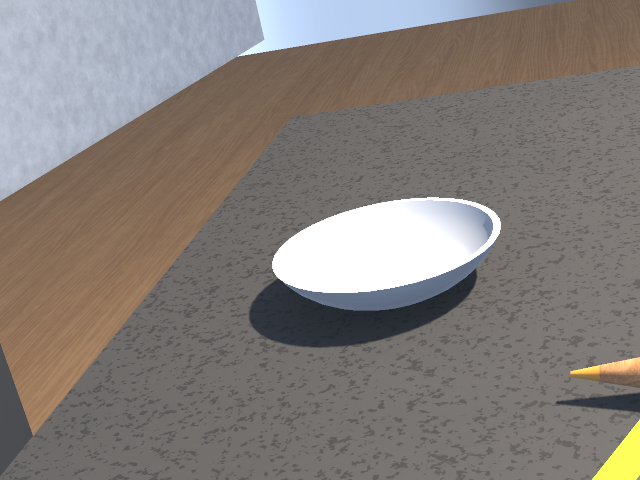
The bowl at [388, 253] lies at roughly 46cm from the camera.
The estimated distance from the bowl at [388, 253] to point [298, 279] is 5cm.
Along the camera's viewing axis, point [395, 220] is 47cm out.
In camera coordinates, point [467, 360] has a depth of 37cm.
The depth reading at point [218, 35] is 509cm.
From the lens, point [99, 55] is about 421cm away.
